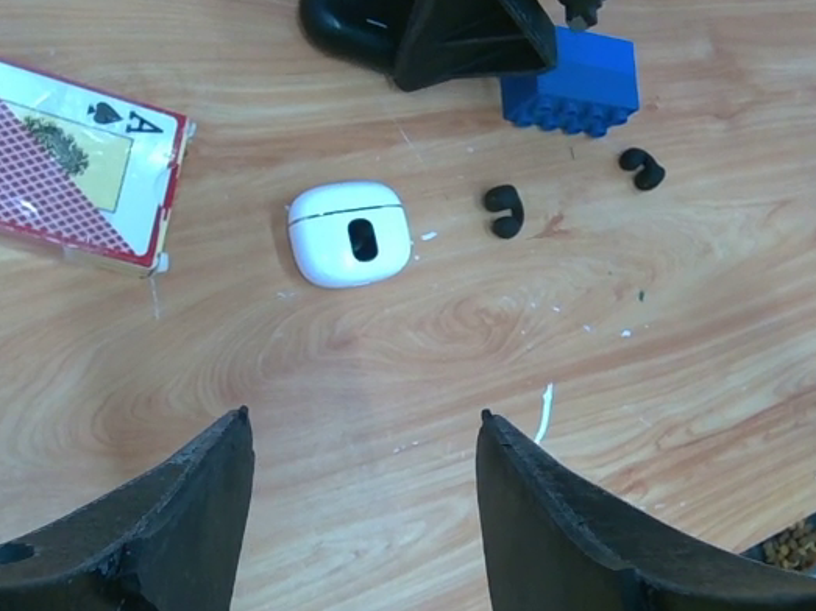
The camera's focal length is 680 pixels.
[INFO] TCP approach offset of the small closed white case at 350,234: 0.138 meters
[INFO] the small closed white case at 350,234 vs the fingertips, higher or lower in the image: higher
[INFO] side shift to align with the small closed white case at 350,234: left by 0.008 meters
